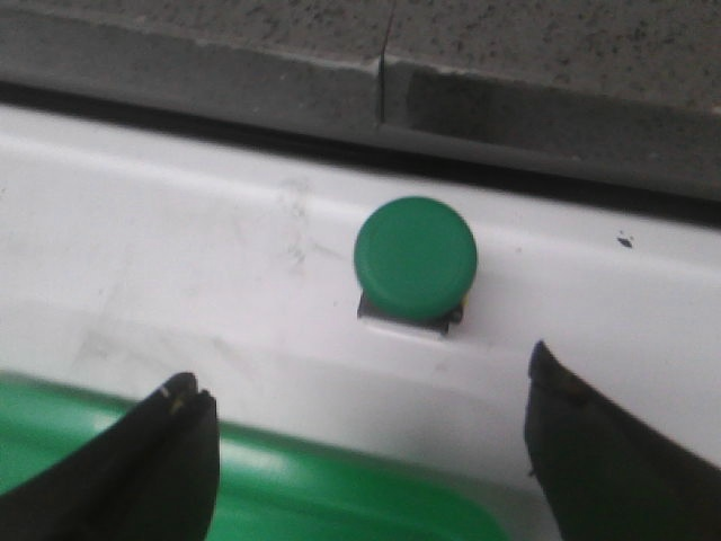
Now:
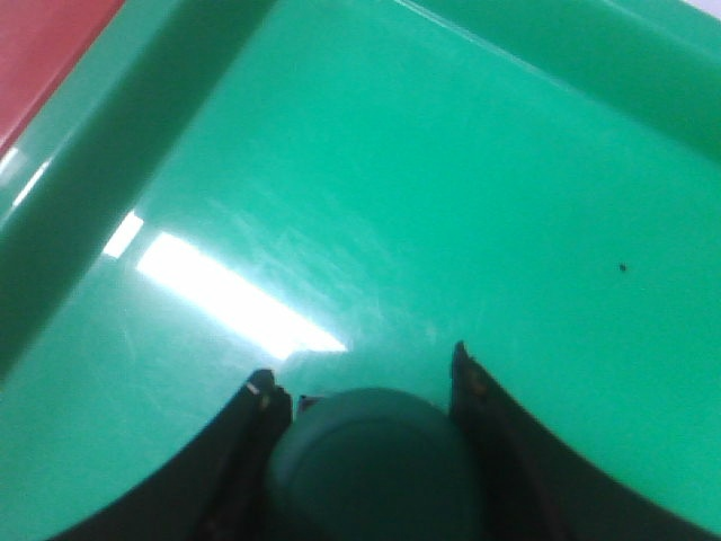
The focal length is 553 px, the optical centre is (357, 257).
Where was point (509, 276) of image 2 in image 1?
out of view
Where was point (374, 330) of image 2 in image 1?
out of view
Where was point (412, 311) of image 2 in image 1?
out of view
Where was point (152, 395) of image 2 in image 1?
out of view
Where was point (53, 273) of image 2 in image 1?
out of view
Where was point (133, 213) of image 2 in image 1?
out of view
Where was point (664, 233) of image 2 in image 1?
out of view
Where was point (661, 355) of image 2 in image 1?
out of view
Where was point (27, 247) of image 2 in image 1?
out of view
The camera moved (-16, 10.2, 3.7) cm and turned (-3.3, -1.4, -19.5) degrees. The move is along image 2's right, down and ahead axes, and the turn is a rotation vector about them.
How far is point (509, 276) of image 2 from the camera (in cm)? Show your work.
In image 1: out of view, so can't triangulate
Depth by eye: about 18.0 cm
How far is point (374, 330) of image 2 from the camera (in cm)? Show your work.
In image 1: out of view, so can't triangulate
Depth by eye: about 17.5 cm
